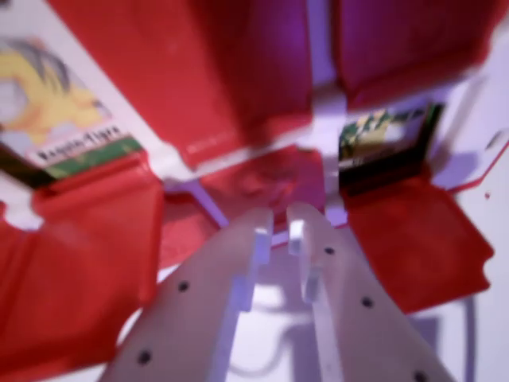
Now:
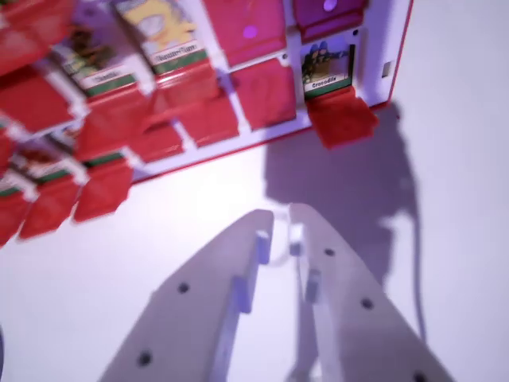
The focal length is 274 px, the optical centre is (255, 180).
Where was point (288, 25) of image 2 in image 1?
[318, 81]
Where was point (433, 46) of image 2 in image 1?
out of view
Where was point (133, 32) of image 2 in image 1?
out of view
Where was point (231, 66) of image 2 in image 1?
[193, 167]
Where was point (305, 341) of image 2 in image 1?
out of view
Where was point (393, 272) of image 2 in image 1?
out of view
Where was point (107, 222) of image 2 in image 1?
hidden
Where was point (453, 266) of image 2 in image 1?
out of view
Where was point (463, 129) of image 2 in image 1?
out of view
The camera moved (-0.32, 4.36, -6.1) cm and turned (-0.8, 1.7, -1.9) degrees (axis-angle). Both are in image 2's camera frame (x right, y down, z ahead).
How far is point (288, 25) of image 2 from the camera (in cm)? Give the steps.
Match in image 1: (318, 81)
Lens distortion: small
Corrected for the turn = (318, 81) rotated by (0.8, -1.7, 1.9) degrees = (313, 79)
Disparity in y = 79 − 25 = 54 px
Pixels from centre = 79 − 180 = -101 px
Depth = (focal length × move down − pixels from centre × move ahead) ÷ disparity = (274 × 4.36 − (-101) × (-6.1)) ÷ 54 = (1194.64 − 616.1) ÷ 54 = 578.54 ÷ 54 = 10.7 cm
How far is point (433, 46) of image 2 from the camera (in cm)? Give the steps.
Match in image 1: out of view, so can't triangulate
Depth ≈ 15.6 cm
